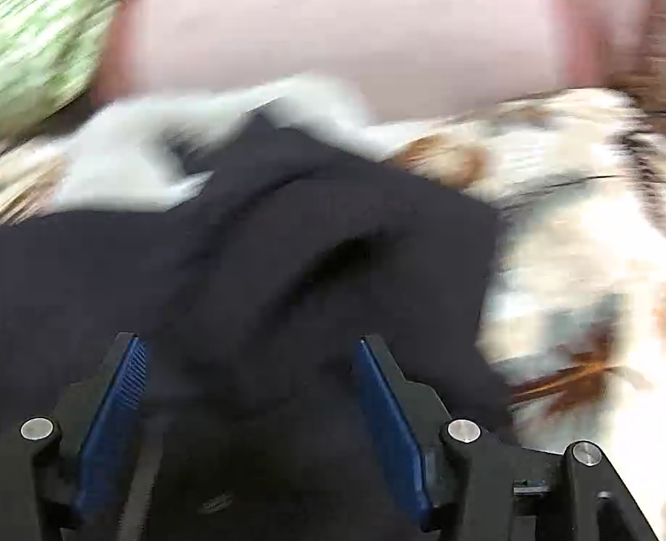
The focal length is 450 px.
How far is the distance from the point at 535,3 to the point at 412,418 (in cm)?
66.1

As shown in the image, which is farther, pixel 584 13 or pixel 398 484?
pixel 584 13

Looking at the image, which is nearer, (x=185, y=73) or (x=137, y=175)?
(x=137, y=175)

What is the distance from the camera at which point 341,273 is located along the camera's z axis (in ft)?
0.891

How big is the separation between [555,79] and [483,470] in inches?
25.51

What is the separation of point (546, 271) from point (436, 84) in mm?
323

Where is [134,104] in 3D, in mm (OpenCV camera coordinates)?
(-221, -187, 440)

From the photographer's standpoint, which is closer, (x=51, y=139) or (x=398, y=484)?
(x=398, y=484)

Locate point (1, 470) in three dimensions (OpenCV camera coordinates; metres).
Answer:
(-0.055, 0.038, 0.056)

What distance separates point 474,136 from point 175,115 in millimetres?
366

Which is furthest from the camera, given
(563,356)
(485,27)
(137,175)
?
(485,27)

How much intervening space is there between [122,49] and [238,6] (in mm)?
184

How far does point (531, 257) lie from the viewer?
0.374 m

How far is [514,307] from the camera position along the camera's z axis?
0.344 meters

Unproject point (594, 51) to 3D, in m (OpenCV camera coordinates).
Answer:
(0.431, -0.318, 0.549)

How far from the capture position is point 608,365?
0.283 meters

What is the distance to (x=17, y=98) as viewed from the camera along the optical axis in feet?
1.509

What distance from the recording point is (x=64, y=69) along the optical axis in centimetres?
47.2

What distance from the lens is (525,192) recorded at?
0.430 meters

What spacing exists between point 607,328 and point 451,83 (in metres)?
0.397

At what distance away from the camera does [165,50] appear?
20.90 inches

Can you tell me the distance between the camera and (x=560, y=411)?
273mm

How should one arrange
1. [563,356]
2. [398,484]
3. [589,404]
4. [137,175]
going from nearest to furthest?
1. [398,484]
2. [589,404]
3. [563,356]
4. [137,175]
